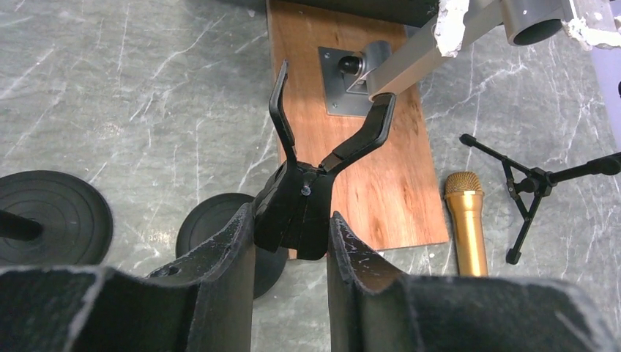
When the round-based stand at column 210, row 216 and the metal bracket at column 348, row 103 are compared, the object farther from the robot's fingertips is the metal bracket.
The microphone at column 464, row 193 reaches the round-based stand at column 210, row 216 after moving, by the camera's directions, 298 millimetres to the left, 17 millimetres down and 96 millimetres back.
